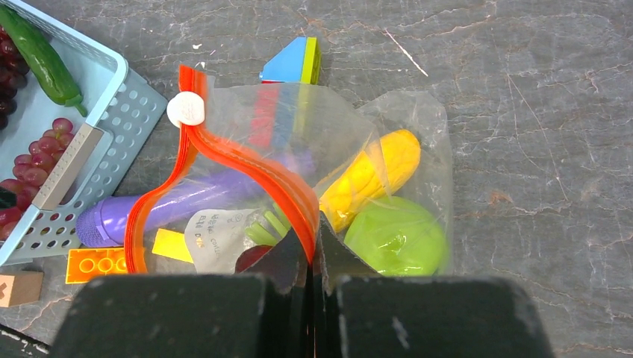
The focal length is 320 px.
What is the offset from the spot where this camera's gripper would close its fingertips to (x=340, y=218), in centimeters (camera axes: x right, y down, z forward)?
(2.3, 1.4, 11.6)

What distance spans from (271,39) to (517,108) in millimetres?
258

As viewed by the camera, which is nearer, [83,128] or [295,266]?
[295,266]

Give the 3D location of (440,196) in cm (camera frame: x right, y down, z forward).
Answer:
(11.3, 1.5, 29.1)

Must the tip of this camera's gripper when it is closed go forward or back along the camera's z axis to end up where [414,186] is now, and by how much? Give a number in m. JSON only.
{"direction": "forward", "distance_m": 0.138}

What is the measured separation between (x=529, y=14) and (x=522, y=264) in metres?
0.241

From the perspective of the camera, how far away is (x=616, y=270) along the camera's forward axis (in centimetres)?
26.6

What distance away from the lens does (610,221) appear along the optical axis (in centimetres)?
27.2

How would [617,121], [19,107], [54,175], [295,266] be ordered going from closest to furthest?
[295,266] < [54,175] < [617,121] < [19,107]

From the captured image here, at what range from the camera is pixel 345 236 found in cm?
25.9

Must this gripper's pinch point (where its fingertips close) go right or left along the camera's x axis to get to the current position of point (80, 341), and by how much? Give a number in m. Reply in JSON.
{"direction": "left", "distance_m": 0.021}

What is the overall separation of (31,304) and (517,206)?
19.44 inches

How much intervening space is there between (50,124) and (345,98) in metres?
0.343

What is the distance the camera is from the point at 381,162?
0.272 meters

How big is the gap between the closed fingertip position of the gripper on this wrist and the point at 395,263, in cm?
12.6

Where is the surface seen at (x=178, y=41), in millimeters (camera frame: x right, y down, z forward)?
(-157, -160, 369)

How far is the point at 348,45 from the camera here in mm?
337

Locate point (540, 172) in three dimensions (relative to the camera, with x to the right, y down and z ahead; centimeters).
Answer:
(20.3, -0.7, 28.7)

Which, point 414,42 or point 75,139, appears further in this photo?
point 414,42

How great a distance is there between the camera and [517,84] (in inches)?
11.95

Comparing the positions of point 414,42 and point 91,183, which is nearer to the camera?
point 91,183

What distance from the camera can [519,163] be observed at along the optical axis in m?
0.291

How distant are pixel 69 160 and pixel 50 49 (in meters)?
0.176

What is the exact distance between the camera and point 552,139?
0.290 meters

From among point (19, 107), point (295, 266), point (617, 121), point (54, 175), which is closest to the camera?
point (295, 266)

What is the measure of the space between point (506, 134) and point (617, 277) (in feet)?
0.480

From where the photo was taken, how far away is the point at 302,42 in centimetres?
31.0
